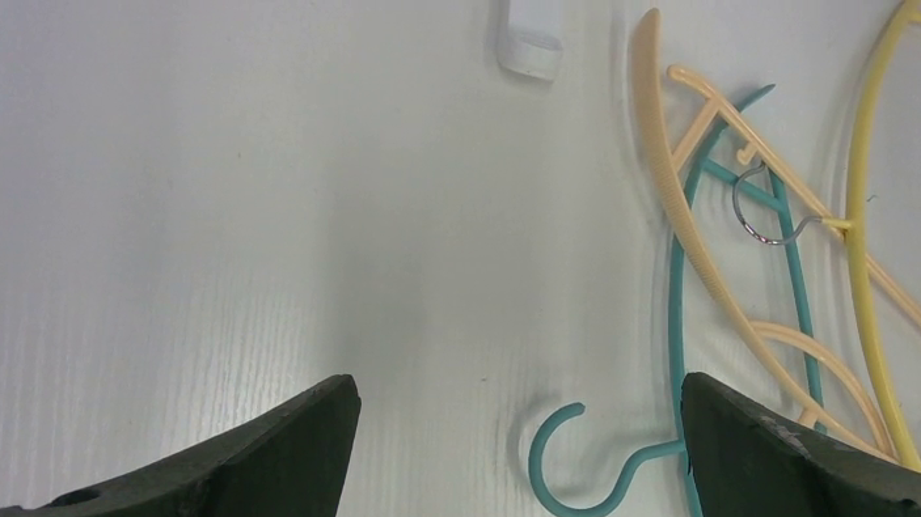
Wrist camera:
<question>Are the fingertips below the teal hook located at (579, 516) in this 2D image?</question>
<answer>no</answer>
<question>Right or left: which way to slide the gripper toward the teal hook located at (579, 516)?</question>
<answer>right</answer>
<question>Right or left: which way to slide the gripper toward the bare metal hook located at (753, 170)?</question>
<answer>right</answer>
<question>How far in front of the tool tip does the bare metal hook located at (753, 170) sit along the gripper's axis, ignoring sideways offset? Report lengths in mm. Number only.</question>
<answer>196</answer>
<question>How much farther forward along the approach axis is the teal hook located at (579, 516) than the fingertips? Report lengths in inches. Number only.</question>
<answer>0.8</answer>
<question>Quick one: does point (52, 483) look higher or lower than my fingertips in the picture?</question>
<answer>lower</answer>
